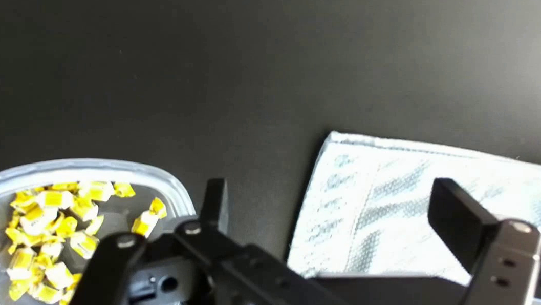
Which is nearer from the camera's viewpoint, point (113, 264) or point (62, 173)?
point (113, 264)

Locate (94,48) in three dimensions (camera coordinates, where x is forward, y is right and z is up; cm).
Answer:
(30.6, -14.5, 8.6)

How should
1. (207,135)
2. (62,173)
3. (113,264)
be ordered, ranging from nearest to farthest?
(113,264)
(62,173)
(207,135)

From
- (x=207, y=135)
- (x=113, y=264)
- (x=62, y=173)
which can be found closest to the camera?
(x=113, y=264)

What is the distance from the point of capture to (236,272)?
8.7 cm

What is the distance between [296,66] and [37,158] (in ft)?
0.791

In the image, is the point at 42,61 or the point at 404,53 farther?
the point at 404,53

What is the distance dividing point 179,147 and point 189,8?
0.120 m

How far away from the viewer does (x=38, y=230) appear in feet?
1.019

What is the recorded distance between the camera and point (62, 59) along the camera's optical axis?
30.3 cm

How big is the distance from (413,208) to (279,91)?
7.62 inches

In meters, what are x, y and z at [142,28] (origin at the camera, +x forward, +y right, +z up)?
(0.312, -0.107, 0.103)

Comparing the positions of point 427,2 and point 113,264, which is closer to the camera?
point 113,264

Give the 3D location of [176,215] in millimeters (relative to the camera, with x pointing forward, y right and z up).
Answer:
(344, -87, -58)

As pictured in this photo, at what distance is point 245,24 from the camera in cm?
33.1

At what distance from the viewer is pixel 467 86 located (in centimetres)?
40.0

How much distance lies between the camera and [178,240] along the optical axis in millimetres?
109

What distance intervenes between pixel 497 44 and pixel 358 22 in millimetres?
157

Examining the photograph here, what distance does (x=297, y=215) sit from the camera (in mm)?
387

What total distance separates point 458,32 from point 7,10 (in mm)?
401

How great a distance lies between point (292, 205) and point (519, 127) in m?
0.272

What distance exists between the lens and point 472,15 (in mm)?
380

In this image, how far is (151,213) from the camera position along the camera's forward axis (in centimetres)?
34.0
